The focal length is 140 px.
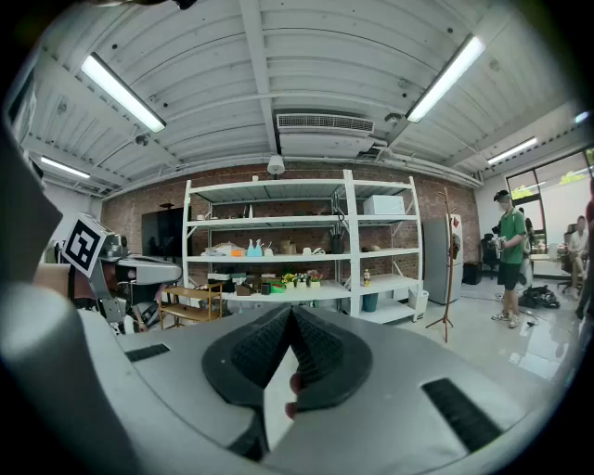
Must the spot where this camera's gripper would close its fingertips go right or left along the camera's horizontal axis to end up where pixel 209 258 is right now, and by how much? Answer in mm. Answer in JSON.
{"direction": "left", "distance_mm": 941}

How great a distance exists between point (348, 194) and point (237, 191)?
4.445ft

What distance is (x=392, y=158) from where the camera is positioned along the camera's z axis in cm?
187.1

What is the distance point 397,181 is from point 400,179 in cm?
9.6

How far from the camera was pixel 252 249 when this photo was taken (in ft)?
5.009

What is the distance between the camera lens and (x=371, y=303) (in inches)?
63.49

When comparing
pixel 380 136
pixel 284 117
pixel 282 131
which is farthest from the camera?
pixel 380 136

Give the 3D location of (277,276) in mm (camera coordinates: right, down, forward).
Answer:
(-225, 591, 2055)

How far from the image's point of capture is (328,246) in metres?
2.097

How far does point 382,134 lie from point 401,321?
9.447ft

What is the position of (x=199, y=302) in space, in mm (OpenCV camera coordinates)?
(-1220, 863, 1527)

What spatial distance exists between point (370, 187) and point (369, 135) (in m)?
1.100

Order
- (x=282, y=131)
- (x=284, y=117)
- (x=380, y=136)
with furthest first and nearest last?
(x=380, y=136)
(x=282, y=131)
(x=284, y=117)

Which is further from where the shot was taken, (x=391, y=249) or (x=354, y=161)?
(x=354, y=161)

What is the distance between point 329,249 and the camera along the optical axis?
6.873ft

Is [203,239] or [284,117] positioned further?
[203,239]

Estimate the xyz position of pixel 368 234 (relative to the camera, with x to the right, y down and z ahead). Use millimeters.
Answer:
(1230, -41, 2106)

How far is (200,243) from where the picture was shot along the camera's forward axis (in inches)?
82.09

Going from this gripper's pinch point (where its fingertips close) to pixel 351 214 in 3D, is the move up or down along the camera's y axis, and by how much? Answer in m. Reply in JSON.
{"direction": "up", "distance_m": 0.294}

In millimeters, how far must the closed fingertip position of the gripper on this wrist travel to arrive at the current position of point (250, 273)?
1916

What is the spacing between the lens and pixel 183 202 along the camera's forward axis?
2.155 meters

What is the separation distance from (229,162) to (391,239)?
3.000 metres

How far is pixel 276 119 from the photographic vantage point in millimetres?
1525

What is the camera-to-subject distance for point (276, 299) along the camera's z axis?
4.578ft

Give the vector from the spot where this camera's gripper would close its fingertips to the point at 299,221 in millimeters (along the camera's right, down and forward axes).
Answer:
(73, -214, 1339)

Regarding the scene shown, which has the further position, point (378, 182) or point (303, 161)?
point (303, 161)

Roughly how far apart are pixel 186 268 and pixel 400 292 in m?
3.242
